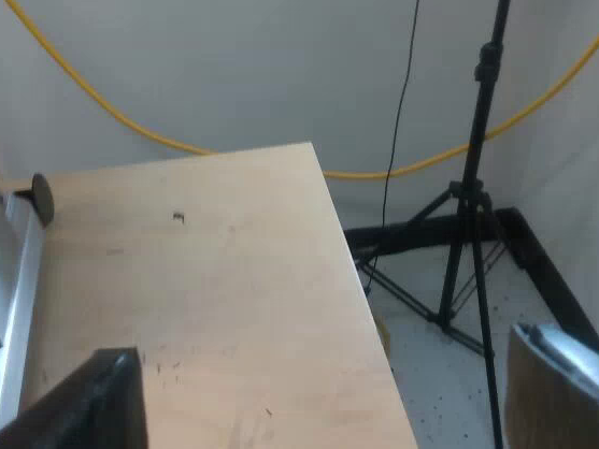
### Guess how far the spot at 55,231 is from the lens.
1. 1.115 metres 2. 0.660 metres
2.

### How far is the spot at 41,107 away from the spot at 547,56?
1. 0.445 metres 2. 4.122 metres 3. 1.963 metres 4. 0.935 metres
4.

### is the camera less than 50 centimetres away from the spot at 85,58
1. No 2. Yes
1.

